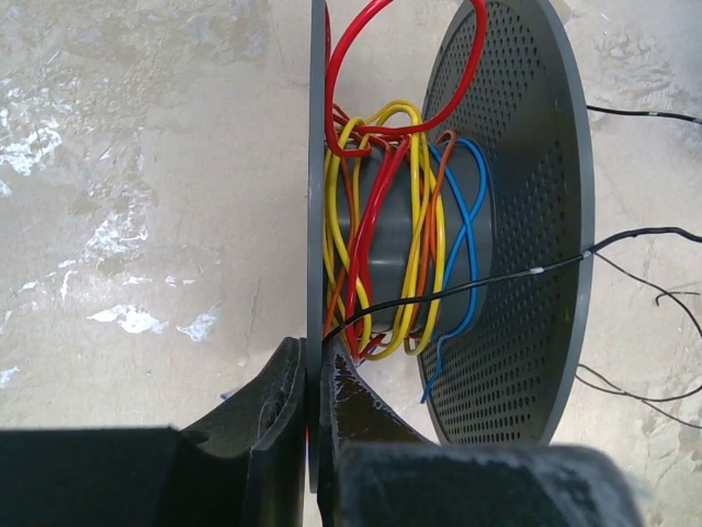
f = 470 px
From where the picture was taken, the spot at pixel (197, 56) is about 28.0 centimetres away.
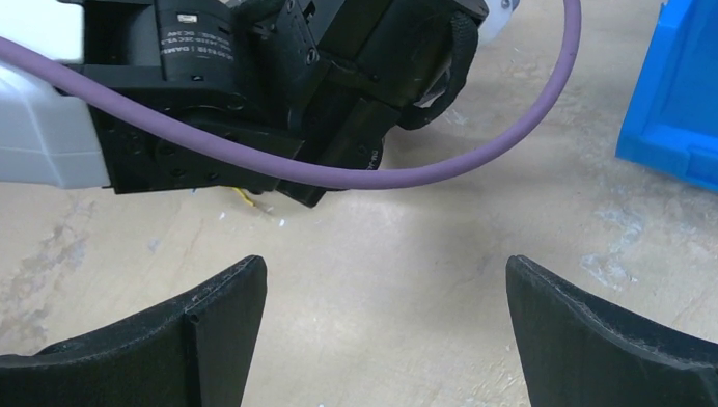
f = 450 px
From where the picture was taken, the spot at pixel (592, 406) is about 8.3 centimetres away.
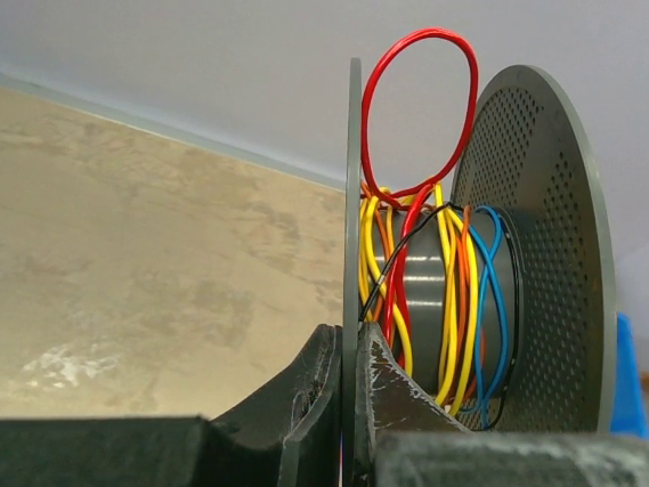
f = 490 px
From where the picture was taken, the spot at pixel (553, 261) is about 14.4 centimetres away.
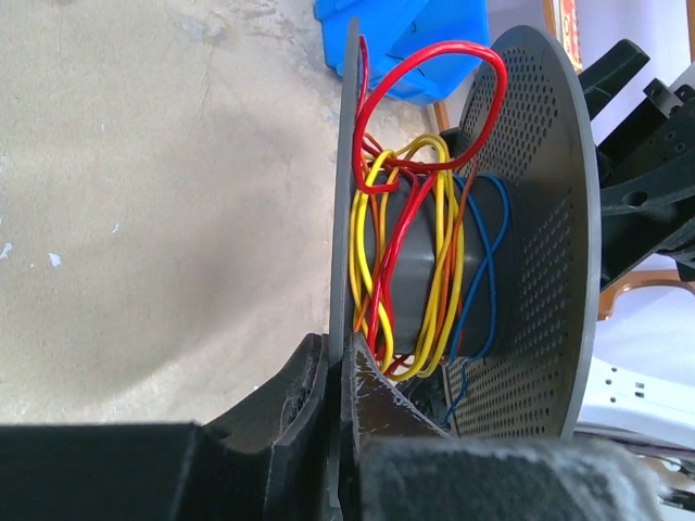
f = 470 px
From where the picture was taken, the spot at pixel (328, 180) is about 43.7 centimetres away.
